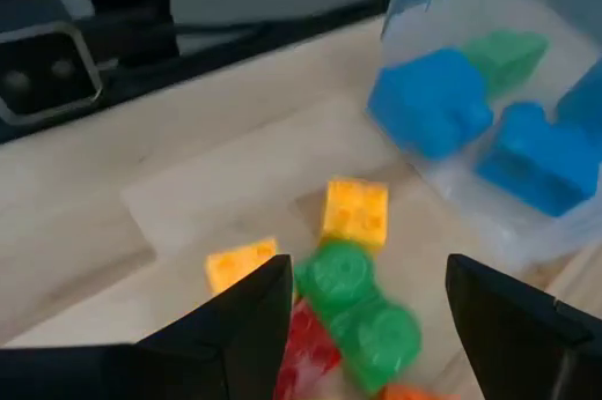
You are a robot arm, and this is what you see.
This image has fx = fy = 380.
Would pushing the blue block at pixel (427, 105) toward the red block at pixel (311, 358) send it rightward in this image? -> no
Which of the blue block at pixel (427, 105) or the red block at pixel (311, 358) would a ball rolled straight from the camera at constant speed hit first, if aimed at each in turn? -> the red block
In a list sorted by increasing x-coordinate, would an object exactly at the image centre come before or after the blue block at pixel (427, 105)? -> before
